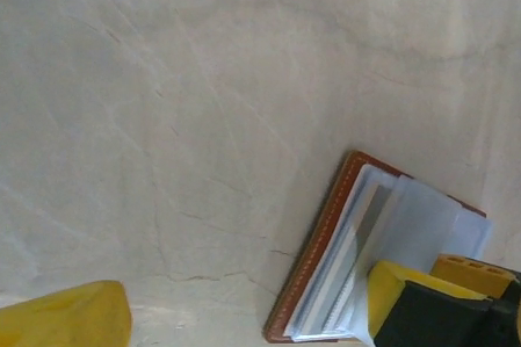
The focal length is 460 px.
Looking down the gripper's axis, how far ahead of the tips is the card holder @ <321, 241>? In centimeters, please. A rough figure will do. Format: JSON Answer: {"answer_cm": 11}
